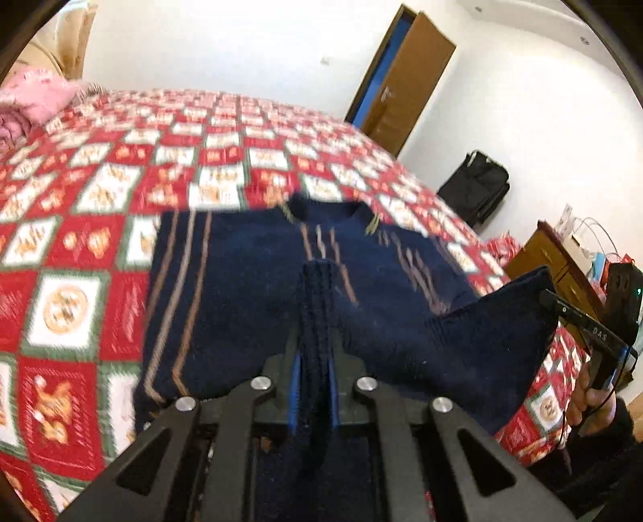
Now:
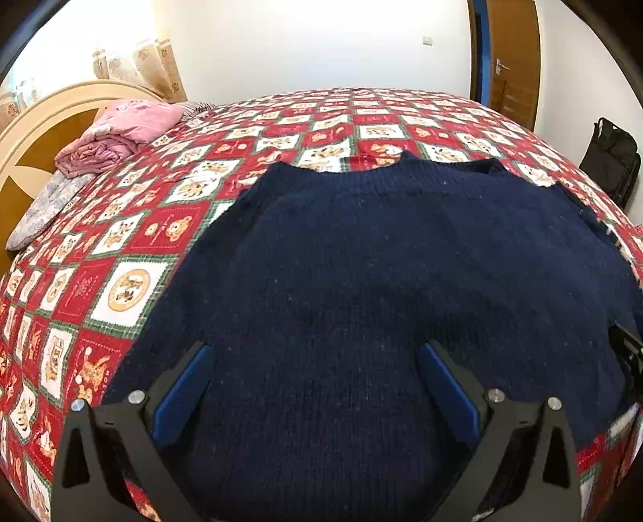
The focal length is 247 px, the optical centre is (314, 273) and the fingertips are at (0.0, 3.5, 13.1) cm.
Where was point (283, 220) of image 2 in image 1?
[205, 251]
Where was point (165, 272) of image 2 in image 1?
[101, 289]
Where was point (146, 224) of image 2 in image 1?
[62, 233]
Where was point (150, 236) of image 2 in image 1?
[70, 248]
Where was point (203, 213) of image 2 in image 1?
[121, 226]
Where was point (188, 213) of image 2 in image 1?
[104, 224]
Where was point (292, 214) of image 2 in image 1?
[210, 245]
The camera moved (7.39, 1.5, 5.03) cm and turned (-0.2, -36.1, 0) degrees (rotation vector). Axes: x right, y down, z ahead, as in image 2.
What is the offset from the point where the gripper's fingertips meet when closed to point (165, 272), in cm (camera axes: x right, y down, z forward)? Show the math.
Same point in image 1: (101, 289)
Lens distortion: too large to triangulate
Depth ≈ 19.6 cm
Right of the camera ≈ -13.6 cm
Down from the camera ≈ -0.2 cm
Offset = (right, down, depth) - fingertips = (-13.6, -0.2, 19.6) - (0.0, 3.5, 13.1) = (-13.6, -3.7, 6.5) cm
Would closing now pinch that exact spot? no
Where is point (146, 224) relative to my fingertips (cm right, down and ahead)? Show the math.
Same point in image 1: (62, 233)
Lens distortion: too large to triangulate
Depth ≈ 25.6 cm
Right of the camera ≈ -21.2 cm
Down from the camera ≈ -6.2 cm
Offset = (right, down, depth) - fingertips = (-21.2, -6.2, 25.6) - (0.0, 3.5, 13.1) = (-21.2, -9.7, 12.5) cm
Would closing now pinch that exact spot? no
